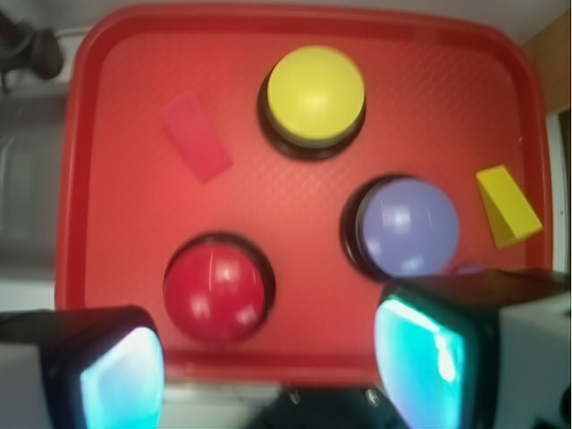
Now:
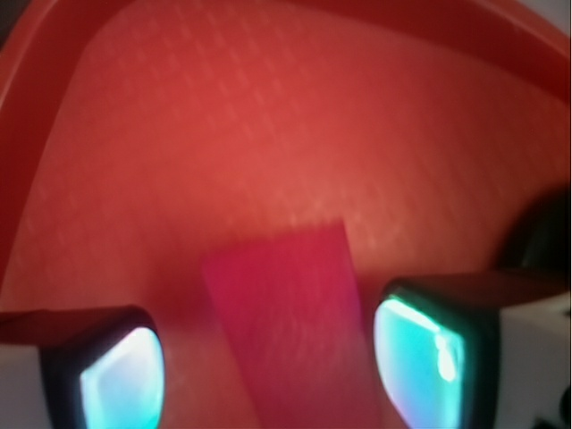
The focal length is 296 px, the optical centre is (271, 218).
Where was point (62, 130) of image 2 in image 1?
[104, 100]
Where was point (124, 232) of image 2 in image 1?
[139, 132]
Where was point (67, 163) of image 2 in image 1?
[110, 112]
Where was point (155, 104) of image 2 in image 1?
[139, 82]
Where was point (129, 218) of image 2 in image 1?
[140, 127]
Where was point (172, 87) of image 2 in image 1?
[144, 73]
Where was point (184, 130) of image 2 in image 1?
[153, 89]
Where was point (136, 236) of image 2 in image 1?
[144, 133]
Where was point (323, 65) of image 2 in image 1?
[201, 51]
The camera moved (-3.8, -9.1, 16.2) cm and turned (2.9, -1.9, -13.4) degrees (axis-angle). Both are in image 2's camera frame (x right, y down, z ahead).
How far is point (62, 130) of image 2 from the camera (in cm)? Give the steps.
Match in image 1: (104, 100)
Lens distortion: too large to triangulate
Estimated depth ~ 10.3 cm
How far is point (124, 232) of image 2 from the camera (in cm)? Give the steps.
Match in image 1: (139, 132)
Lens distortion: small
Without the rotation = (139, 132) rotated by (-2.9, 1.9, 13.4) degrees = (173, 123)
Shift in y = 123 - 232 = -109 px
Pixels from centre = 123 - 218 = -95 px
Depth = (focal length * move down - pixels from centre * move ahead) / shift = (296 * (-9.1) - (-95) * 16.2) / (-109) = (-2693.6 - (-1539)) / (-109) = -1154.6 / (-109) = 10.6 cm
